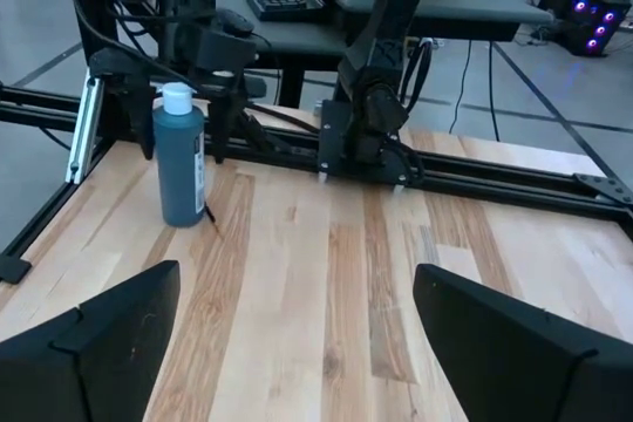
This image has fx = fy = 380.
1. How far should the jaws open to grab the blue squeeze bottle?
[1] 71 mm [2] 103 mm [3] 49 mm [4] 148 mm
[3] 49 mm
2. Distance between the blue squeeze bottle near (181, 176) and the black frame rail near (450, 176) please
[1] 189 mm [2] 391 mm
[2] 391 mm
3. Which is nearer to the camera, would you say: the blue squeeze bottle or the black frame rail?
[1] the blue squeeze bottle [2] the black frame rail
[1] the blue squeeze bottle
